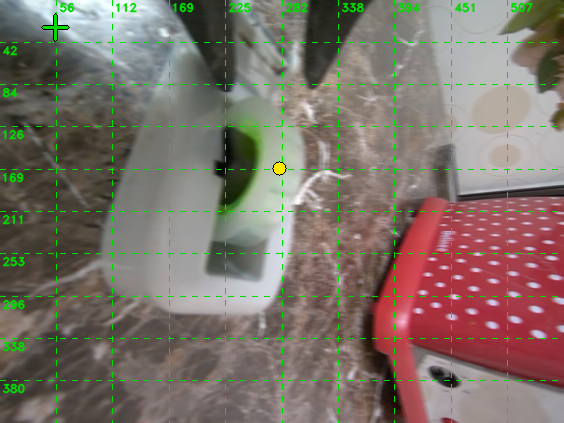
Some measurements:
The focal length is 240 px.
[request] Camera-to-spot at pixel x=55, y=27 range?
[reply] 8.2 centimetres
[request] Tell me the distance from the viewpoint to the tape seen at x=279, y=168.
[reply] 7.1 centimetres
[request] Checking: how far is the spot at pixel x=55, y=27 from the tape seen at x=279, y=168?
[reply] 9.7 centimetres
